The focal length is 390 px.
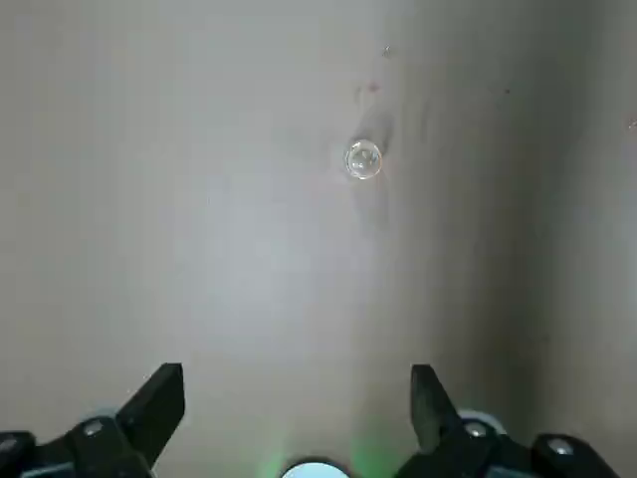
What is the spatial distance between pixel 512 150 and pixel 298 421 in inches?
21.56

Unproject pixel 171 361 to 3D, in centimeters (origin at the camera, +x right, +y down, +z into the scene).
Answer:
(-24.8, 19.6, 64.2)

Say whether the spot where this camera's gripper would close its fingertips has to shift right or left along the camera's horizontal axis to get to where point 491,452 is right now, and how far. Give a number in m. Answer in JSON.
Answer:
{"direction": "right", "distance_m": 0.048}

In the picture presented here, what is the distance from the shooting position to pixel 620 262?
0.574m

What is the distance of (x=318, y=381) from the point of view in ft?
2.091

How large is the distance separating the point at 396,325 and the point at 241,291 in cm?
25.1

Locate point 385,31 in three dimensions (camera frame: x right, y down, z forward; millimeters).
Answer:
(90, -292, 525)

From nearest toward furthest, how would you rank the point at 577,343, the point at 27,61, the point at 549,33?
1. the point at 549,33
2. the point at 27,61
3. the point at 577,343

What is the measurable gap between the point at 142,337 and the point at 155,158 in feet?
0.960

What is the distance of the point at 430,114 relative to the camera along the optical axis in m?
0.546

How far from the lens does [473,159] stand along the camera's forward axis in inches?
21.91

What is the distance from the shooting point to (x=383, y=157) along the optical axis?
56.1 cm

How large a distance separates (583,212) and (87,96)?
0.748m

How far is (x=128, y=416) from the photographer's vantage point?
10.9 cm

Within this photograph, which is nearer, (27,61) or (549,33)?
(549,33)

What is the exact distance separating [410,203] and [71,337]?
598 millimetres

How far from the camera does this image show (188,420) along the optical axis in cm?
66.6

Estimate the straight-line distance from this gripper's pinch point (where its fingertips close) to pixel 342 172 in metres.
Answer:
0.443

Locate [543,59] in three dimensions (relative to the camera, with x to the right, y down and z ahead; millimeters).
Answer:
(306, -254, 524)

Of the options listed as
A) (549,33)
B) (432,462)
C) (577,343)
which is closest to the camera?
(432,462)

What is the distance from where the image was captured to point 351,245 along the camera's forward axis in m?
0.589

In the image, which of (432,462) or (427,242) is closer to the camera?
(432,462)

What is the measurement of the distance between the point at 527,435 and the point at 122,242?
73.4 cm

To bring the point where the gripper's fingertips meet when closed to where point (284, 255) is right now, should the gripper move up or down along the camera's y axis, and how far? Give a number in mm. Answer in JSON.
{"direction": "up", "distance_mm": 34}

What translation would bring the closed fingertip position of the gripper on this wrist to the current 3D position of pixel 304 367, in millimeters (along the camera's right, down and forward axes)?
(-18, 152, 477)

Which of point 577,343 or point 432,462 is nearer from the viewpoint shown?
point 432,462

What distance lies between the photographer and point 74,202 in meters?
0.594
